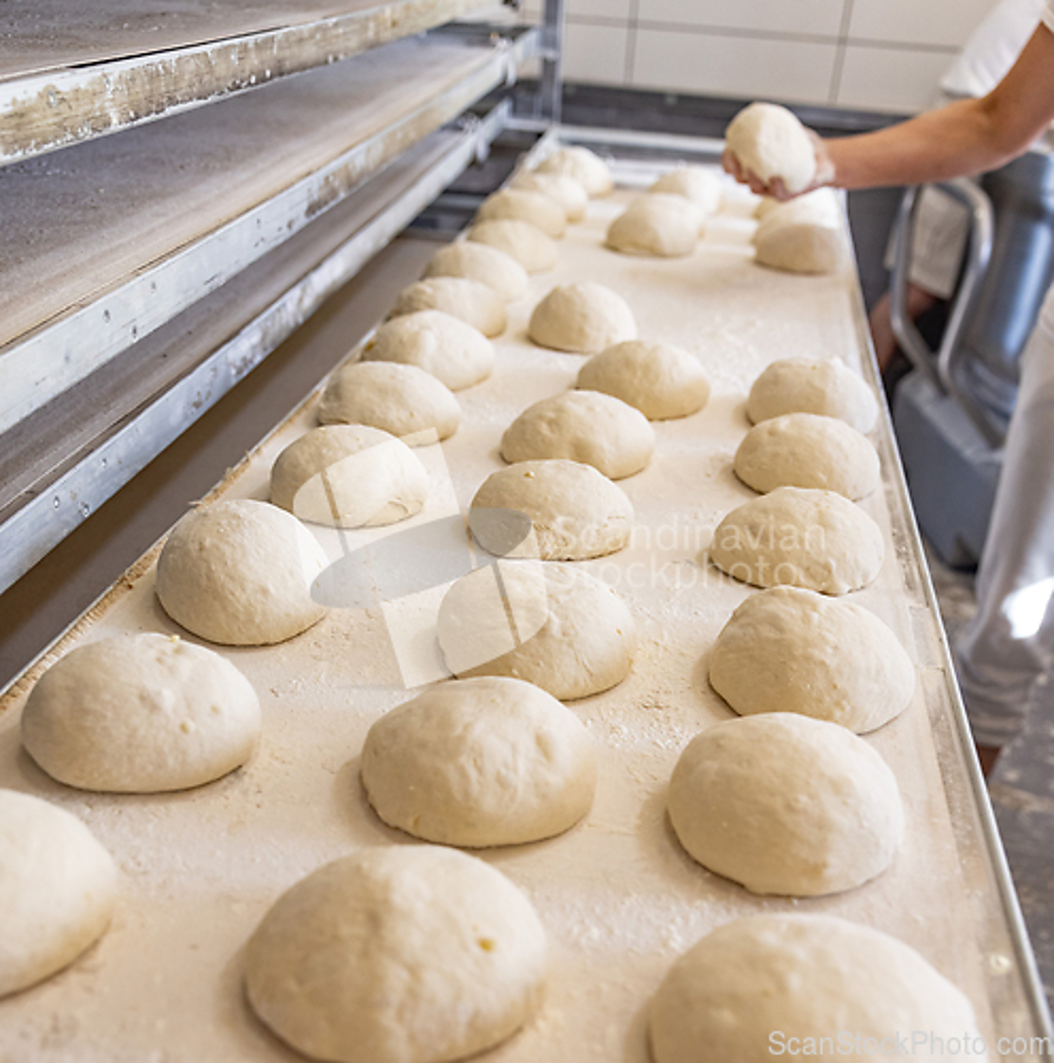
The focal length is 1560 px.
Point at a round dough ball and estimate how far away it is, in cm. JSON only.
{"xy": [141, 717], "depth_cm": 108.5}
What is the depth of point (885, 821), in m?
1.072
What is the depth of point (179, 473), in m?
1.383
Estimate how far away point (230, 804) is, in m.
1.093
